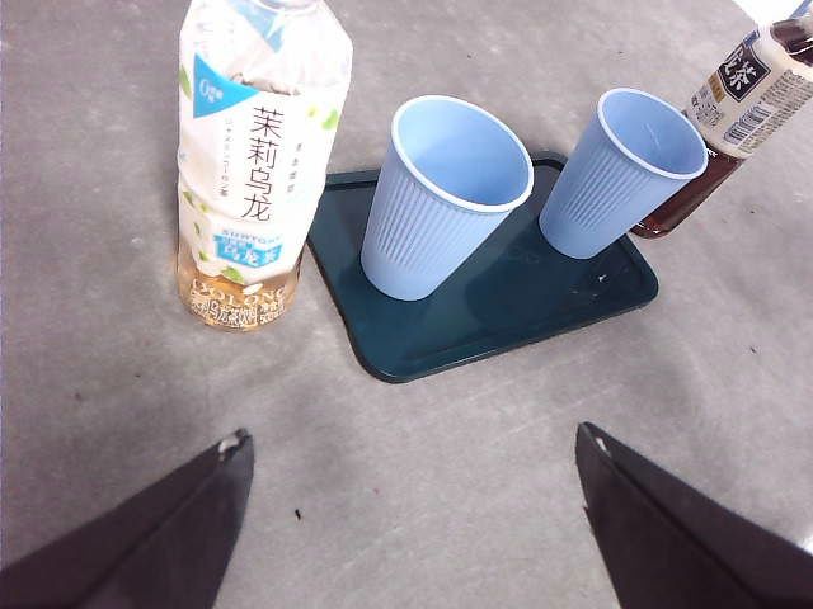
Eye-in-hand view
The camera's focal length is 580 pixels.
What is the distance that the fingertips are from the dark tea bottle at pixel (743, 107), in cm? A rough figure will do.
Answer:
37
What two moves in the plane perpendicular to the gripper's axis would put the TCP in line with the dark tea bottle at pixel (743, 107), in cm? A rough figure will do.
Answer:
right by 22 / up by 6
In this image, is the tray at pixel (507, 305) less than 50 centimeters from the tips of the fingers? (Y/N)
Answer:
Y
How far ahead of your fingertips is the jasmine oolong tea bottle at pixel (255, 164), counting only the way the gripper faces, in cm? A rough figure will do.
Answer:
12
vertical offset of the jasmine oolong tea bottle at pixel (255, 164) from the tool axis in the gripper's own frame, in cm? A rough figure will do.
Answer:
up by 4
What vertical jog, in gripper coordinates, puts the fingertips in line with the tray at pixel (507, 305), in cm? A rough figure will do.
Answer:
down by 7
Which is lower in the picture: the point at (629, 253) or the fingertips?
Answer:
the fingertips
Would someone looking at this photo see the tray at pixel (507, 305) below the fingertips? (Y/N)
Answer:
N
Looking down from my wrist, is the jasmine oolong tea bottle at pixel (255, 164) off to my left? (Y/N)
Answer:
Y
